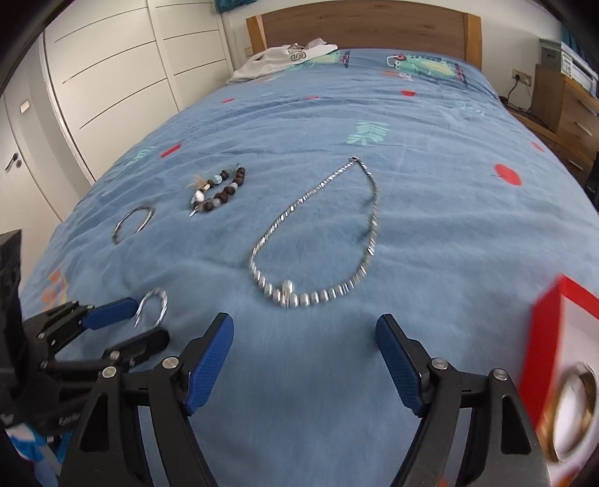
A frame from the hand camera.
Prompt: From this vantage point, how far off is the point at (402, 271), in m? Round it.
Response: 0.14 metres

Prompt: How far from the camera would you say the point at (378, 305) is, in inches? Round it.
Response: 5 inches

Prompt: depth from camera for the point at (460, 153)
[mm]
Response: 228 millimetres

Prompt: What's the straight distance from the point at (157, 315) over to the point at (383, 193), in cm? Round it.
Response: 21 centimetres

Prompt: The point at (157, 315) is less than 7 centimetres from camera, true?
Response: No

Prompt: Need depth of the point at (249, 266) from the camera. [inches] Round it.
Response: 6 inches

